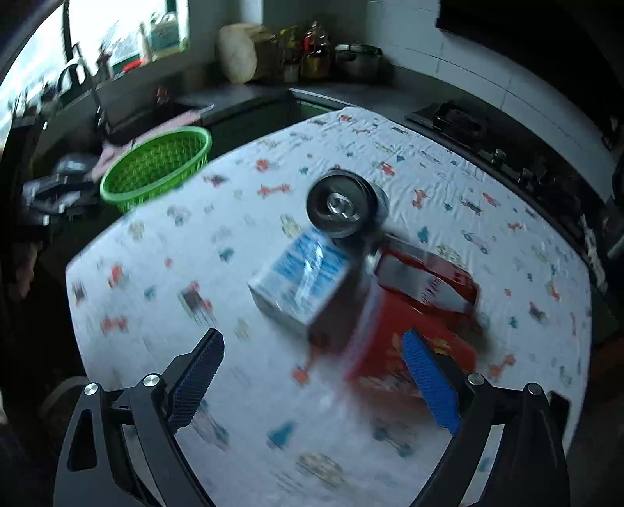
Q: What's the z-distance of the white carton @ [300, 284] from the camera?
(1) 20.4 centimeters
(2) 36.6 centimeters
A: (1)
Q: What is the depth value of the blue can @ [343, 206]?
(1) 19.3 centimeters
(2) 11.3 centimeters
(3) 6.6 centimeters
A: (1)
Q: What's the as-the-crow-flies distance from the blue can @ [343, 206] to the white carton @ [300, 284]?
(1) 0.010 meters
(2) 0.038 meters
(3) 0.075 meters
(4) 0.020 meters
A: (3)
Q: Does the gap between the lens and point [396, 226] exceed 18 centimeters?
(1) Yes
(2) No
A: (1)
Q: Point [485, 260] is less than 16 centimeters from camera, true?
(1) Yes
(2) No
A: (2)
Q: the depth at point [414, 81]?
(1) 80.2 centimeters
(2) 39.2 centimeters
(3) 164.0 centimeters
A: (1)
